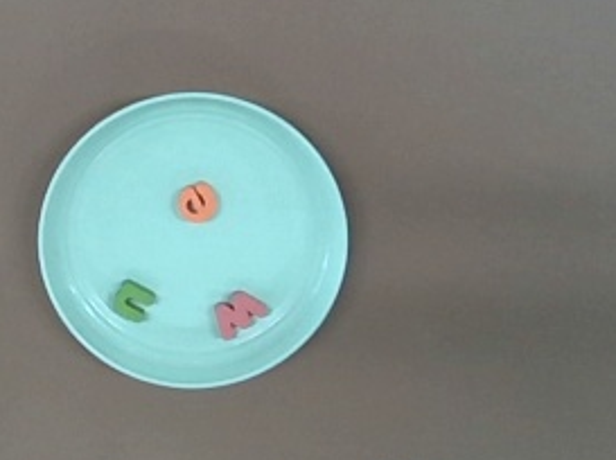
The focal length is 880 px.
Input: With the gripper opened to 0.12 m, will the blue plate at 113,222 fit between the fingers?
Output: no
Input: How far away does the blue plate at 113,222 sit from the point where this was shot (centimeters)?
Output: Close to 57.9 cm.
